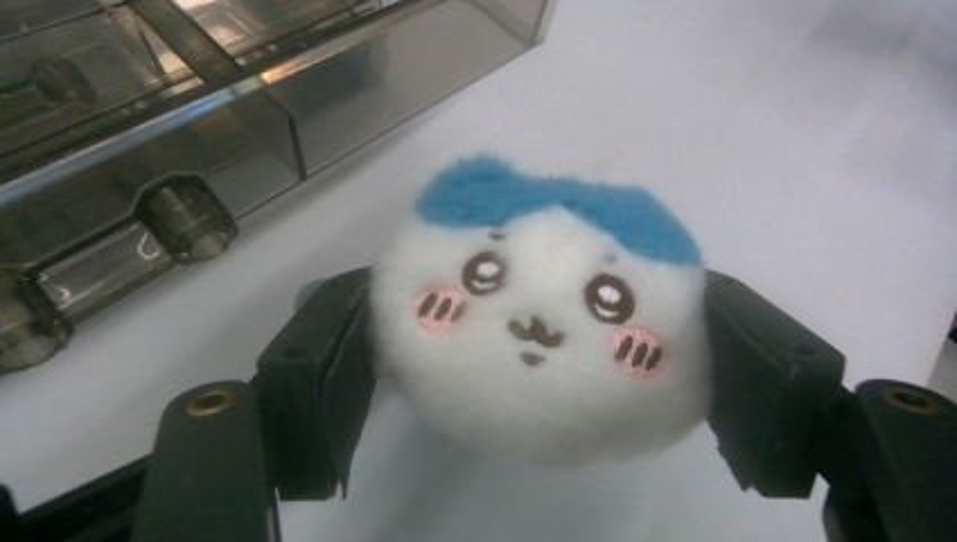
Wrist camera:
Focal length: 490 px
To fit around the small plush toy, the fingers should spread 6cm.
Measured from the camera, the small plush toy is 7cm away.
